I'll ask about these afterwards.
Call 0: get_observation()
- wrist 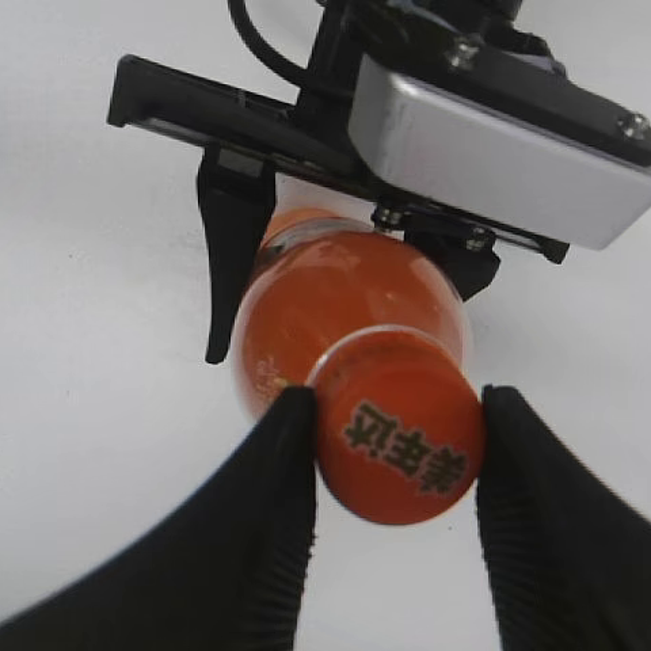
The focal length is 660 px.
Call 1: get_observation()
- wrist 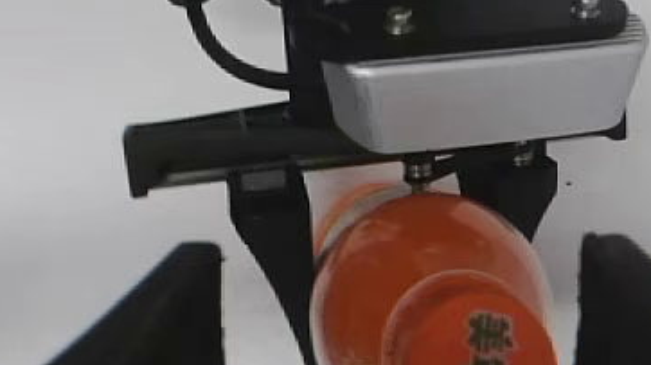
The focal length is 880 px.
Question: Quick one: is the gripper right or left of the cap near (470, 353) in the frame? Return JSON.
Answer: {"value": "left"}

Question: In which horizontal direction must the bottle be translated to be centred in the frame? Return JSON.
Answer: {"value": "left"}

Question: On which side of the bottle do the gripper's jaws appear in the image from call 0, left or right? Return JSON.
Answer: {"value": "right"}

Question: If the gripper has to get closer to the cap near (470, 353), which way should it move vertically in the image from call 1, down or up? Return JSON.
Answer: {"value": "down"}

